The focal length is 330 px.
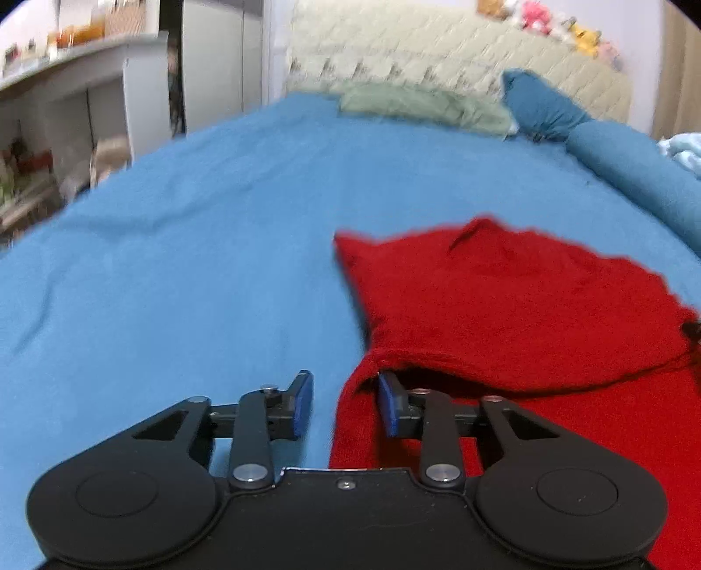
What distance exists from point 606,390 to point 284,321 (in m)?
0.215

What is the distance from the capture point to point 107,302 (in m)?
0.194

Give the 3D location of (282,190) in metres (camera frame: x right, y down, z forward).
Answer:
(-0.078, -0.136, 0.362)

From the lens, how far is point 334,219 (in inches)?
12.22

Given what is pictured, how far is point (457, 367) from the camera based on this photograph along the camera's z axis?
14.7cm

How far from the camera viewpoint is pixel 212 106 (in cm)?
96.0

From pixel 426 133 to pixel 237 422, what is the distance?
86.1 centimetres

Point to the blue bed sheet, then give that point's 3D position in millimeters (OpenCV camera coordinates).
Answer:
(197, 263), at (-121, -33, 238)

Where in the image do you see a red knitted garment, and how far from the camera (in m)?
[504,307], 0.194 m

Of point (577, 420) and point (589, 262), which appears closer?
point (577, 420)

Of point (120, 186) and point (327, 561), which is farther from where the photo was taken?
point (120, 186)

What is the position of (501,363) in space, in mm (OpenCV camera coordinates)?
(83, 32, 158)

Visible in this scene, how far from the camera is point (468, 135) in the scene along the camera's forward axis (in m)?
0.818

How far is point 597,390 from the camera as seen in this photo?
0.495 ft

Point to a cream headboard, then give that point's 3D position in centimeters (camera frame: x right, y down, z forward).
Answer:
(438, 48), at (39.3, -110.4, 102.0)

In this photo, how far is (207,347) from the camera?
0.178 metres

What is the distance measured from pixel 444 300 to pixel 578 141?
3.627 feet

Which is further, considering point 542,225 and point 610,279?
point 542,225

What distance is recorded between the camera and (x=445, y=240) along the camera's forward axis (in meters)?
0.258

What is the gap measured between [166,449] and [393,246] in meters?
0.208
